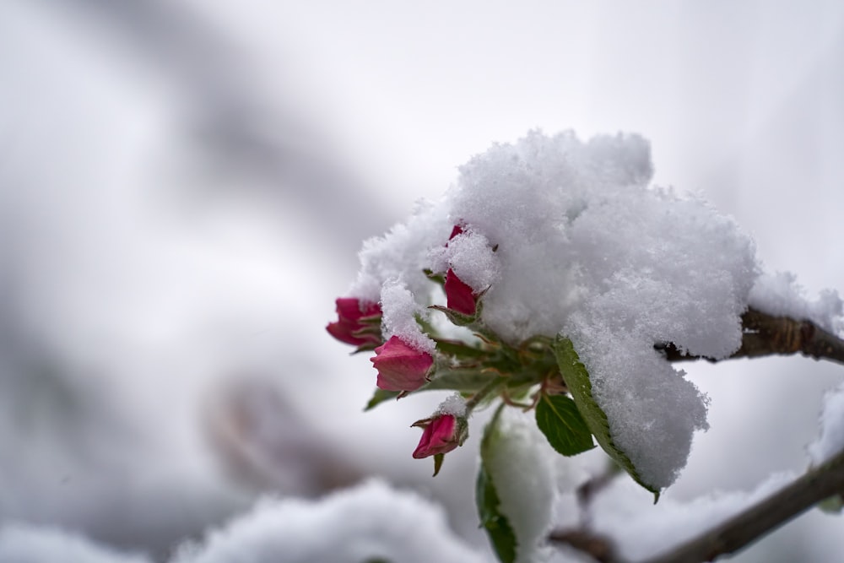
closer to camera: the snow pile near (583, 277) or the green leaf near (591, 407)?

green leaf

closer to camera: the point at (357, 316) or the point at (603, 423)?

point at (603, 423)

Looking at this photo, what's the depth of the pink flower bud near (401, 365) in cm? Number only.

16.2

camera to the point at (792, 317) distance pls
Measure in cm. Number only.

18.0

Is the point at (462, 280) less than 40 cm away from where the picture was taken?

yes

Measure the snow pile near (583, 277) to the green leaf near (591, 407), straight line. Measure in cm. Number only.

3.8

